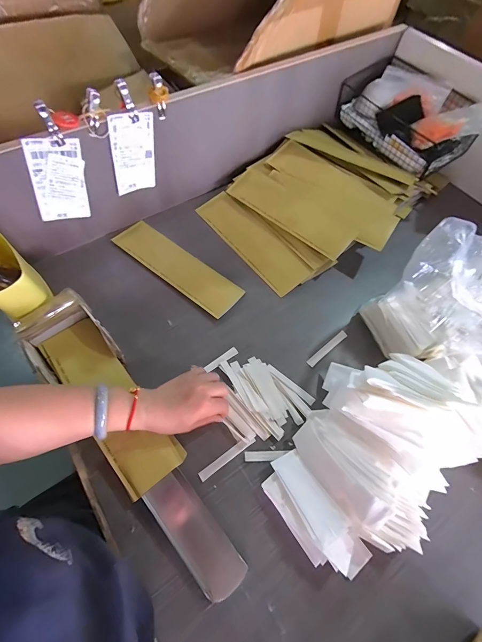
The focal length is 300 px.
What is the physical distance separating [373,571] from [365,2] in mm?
988

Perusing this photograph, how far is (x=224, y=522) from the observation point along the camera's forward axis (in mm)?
399

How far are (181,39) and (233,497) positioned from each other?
101.9 centimetres

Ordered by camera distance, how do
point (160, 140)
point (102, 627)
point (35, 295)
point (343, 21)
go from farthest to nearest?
1. point (343, 21)
2. point (160, 140)
3. point (35, 295)
4. point (102, 627)

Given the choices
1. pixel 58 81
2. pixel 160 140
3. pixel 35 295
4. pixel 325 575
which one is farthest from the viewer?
pixel 58 81

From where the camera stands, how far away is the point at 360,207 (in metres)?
0.574

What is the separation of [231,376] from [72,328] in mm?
276

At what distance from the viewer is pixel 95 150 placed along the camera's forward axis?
47.6 centimetres

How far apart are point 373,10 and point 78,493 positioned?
106.3 centimetres

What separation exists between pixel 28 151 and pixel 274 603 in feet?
2.224

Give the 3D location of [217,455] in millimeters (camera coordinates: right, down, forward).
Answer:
(-34, 193, 433)

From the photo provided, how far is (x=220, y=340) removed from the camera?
0.513 m

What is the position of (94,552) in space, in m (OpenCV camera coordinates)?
(-0.141, 0.223, 0.289)

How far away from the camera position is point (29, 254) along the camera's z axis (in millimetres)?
560

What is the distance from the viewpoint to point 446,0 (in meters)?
1.517

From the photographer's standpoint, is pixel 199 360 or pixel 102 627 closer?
pixel 102 627

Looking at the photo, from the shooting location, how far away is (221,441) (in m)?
0.440

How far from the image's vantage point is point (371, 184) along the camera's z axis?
1.965 feet

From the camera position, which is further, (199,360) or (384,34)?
(384,34)

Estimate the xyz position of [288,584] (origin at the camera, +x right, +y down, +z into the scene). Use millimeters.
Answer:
(58, 322, 368)

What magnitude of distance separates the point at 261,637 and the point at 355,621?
113 millimetres

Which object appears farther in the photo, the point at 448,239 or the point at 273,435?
the point at 273,435

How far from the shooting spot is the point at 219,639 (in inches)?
13.57
